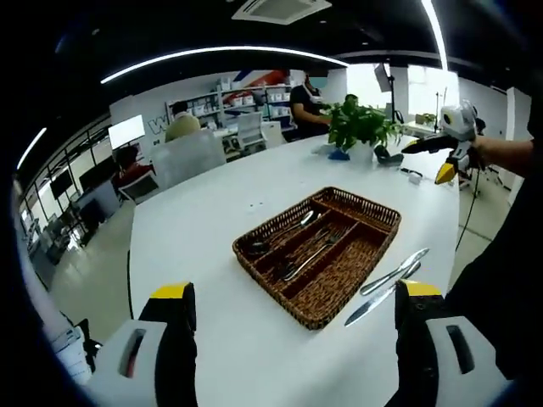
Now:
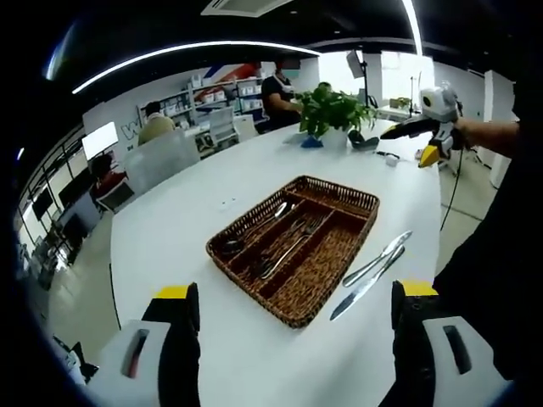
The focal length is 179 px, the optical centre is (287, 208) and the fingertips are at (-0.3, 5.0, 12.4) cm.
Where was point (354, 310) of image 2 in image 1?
[368, 318]
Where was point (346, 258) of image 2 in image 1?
[366, 268]
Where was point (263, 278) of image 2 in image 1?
[285, 280]
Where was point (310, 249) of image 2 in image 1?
[332, 257]
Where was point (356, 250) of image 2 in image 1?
[376, 262]
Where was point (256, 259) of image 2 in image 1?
[281, 261]
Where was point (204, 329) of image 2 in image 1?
[218, 324]
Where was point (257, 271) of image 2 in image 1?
[280, 273]
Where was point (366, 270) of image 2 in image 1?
[383, 282]
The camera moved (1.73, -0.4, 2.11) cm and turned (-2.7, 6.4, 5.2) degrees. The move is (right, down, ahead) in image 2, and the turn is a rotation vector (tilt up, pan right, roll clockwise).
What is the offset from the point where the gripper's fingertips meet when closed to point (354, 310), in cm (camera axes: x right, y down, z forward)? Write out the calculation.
Same point in image 1: (368, 318)
Lens distortion: too large to triangulate
Depth by eye ≈ 25.4 cm
Right of the camera ≈ 11.3 cm
Down from the camera ≈ 17.4 cm
Offset = (right, down, depth) - fingertips = (11.3, 17.4, 25.4) - (-0.3, 5.0, 12.4) = (11.6, 12.4, 13.0) cm
Would closing now pinch that exact spot? no
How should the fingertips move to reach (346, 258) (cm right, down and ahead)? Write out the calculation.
Same point in image 1: (366, 268)
Lens distortion: too large to triangulate
Depth by eye ≈ 28.5 cm
Right of the camera ≈ 10.0 cm
Down from the camera ≈ 8.5 cm
Offset = (right, down, depth) - fingertips = (10.0, 8.5, 28.5) - (-0.3, 5.0, 12.4) = (10.3, 3.5, 16.1) cm
Would closing now pinch that exact spot? no
